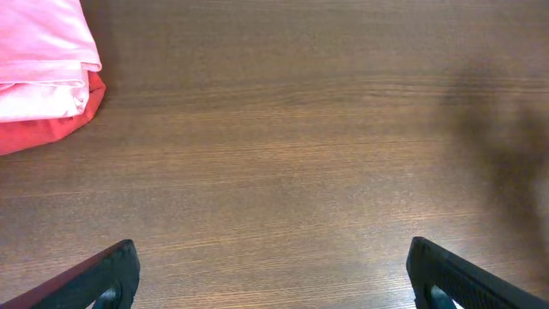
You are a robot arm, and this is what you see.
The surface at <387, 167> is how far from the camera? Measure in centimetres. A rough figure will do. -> 36 cm.
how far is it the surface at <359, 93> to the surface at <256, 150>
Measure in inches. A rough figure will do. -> 7 in.
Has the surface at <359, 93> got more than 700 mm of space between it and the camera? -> No.
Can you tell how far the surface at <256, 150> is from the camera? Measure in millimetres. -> 352 mm.
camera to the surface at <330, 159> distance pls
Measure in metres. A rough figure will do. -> 0.36 m.
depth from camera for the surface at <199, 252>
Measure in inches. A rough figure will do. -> 12 in.
